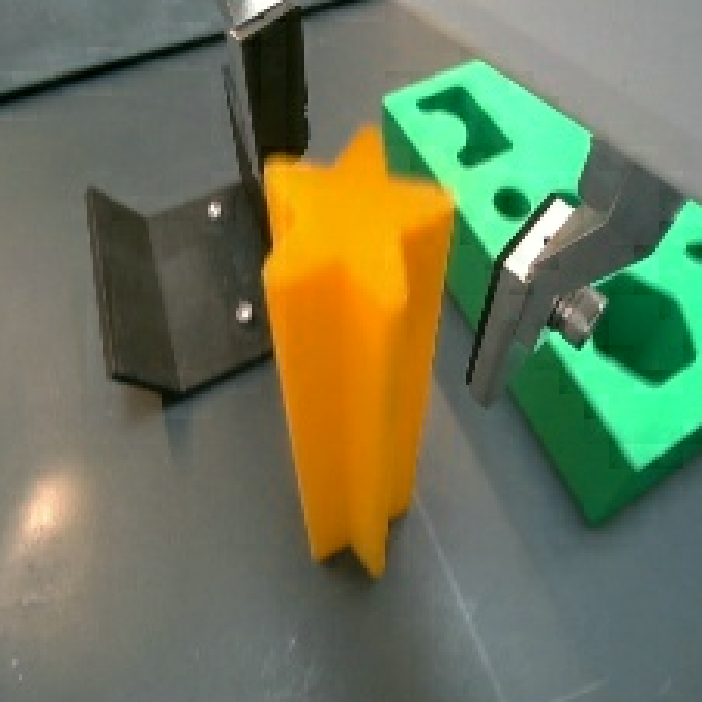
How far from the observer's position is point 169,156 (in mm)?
377

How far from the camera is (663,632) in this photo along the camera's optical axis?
0.714 ft

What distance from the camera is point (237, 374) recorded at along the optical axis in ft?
0.930

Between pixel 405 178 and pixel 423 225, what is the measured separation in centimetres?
21.1

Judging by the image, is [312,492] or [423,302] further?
[312,492]

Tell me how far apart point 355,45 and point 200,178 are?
0.607ft

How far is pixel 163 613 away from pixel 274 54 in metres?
0.199

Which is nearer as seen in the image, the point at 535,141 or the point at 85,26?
the point at 535,141

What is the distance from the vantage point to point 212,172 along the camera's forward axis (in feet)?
1.203

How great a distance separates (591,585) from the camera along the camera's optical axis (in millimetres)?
227

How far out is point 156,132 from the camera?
1.281ft

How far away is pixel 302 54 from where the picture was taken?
0.223m

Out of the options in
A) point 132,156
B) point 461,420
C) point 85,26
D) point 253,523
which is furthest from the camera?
point 85,26

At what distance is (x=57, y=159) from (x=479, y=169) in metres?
0.321

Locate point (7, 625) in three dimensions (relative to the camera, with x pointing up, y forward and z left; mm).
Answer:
(-95, 223, 159)

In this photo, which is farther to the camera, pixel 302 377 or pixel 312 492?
pixel 312 492

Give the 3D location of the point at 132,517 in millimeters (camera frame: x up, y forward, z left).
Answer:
(-63, 246, 111)

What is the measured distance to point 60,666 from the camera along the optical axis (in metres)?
0.215

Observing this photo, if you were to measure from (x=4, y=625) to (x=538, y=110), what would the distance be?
0.366 meters

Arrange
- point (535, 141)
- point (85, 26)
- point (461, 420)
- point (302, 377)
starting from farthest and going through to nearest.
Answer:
point (85, 26) > point (535, 141) > point (461, 420) > point (302, 377)

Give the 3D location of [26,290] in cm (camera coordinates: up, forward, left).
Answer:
(3.0, 31.6, 21.4)

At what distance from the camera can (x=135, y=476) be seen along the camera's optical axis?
256 millimetres

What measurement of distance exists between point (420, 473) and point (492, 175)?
0.452 ft
